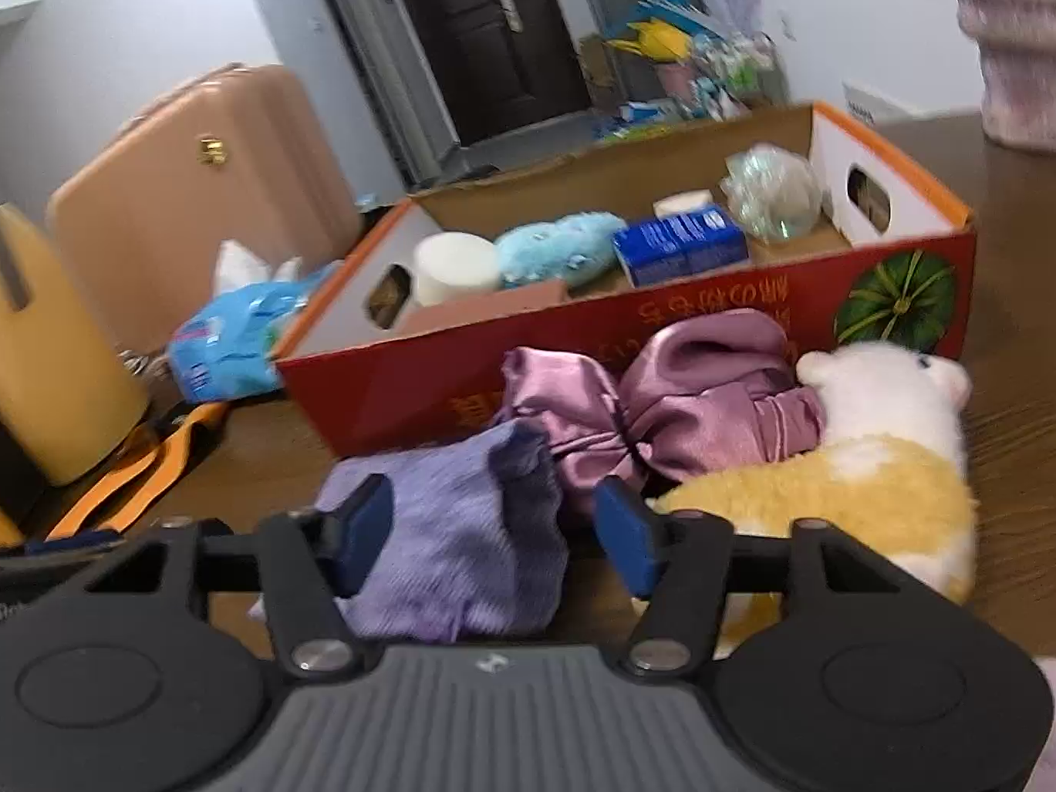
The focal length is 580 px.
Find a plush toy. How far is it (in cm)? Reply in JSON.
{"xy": [571, 249], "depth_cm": 35.1}
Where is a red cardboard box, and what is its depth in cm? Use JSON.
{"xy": [885, 266], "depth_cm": 17.8}
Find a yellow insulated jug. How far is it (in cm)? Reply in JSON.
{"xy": [19, 325], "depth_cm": 35.7}
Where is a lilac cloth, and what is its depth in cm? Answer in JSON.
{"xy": [709, 395], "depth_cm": 17.5}
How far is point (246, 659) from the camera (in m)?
0.05
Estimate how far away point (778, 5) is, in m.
1.38
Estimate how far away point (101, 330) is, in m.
0.45
